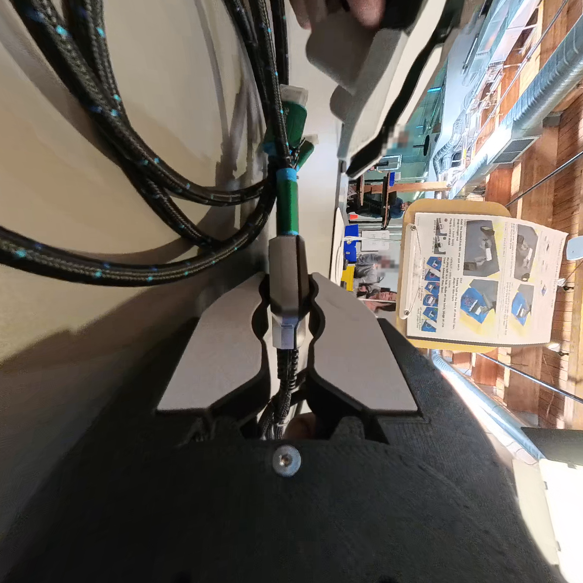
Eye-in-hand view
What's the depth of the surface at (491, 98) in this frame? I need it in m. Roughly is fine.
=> Around 4.81 m
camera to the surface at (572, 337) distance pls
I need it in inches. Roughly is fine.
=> Around 106 in
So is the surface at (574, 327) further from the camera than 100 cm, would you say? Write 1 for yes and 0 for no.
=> 1
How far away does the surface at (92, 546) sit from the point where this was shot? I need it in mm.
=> Around 40 mm
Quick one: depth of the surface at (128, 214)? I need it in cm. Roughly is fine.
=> Around 8 cm
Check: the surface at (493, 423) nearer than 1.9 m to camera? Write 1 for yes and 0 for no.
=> 0
